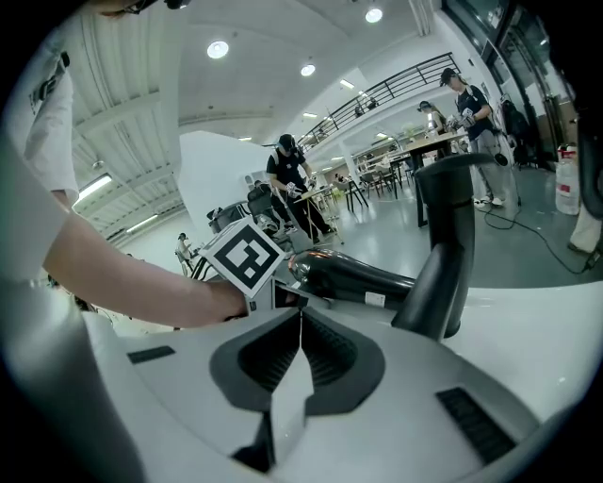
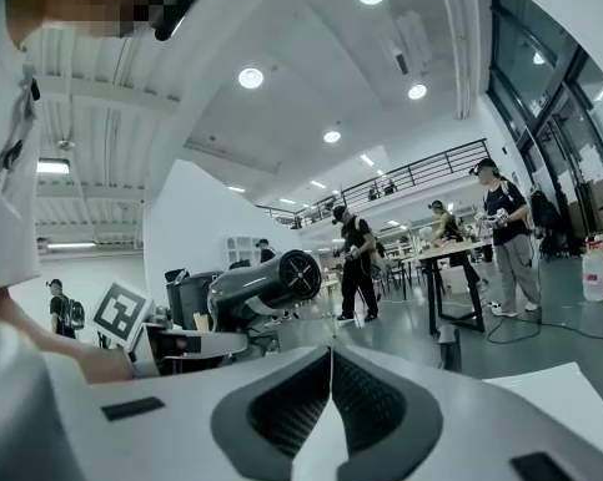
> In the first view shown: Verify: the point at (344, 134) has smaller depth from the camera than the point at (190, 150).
Nope
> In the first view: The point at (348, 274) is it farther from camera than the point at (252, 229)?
Yep
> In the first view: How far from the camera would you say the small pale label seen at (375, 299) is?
Estimated at 0.17 metres.
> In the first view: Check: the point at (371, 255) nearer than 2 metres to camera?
Yep
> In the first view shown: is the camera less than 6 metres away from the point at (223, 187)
Yep
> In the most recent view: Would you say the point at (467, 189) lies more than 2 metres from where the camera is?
Yep
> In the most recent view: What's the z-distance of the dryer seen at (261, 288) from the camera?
About 0.18 metres.
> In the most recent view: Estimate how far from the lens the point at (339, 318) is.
The depth is 2.75 metres.
